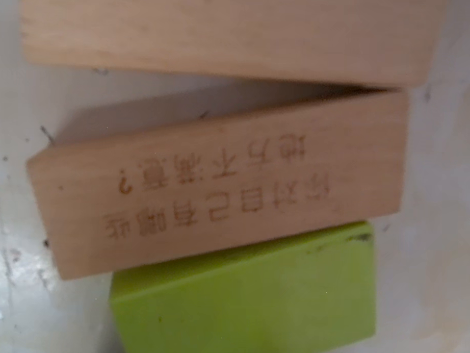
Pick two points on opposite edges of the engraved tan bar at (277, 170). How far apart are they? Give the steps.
Physical size: about 7.6 cm
Opposite edges: (41, 215), (405, 146)
Apparent size = sqrt((405 - 41)^2 + (215 - 146)^2) = 370 px
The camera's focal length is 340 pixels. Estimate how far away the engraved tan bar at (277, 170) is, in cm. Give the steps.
Depth = focal length * physical size / apparent size = 340 * 7.6 / 370 = 7.0 cm
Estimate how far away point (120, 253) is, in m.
0.073
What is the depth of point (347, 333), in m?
0.087
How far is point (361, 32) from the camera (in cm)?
6.4
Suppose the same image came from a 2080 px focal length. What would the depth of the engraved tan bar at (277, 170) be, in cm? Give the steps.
Depth = focal length * physical size / apparent size = 2080 * 7.6 / 370 = 42.7 cm
